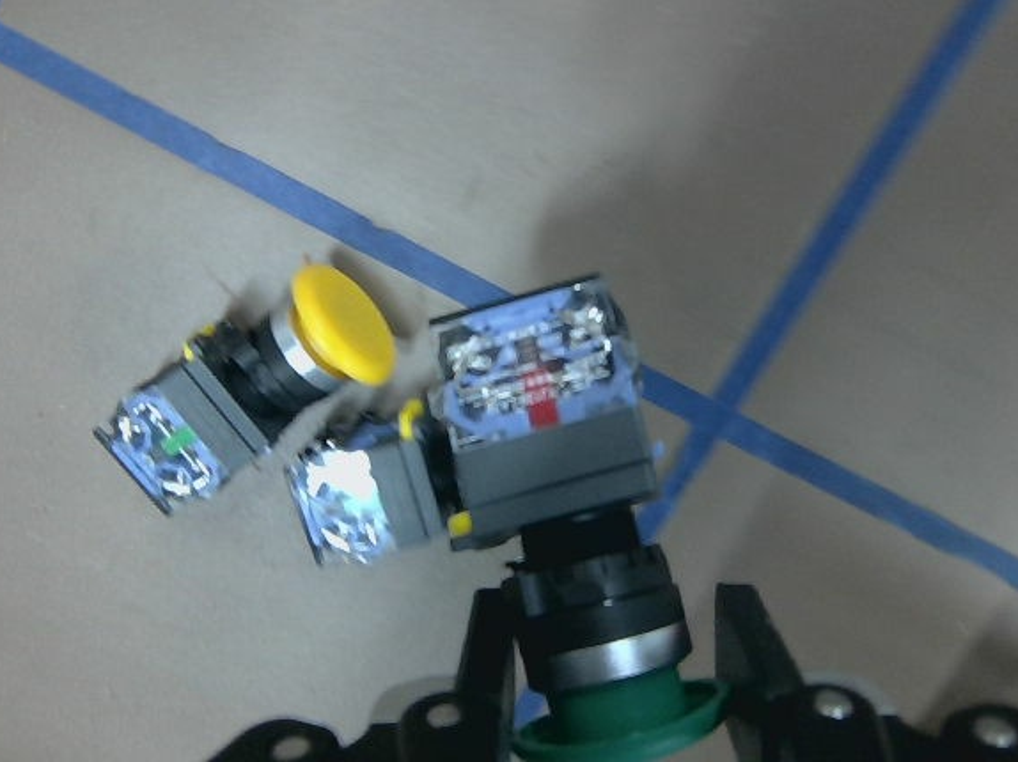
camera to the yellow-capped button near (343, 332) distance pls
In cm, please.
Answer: 22.8 cm
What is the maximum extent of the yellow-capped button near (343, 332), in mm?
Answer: 39 mm
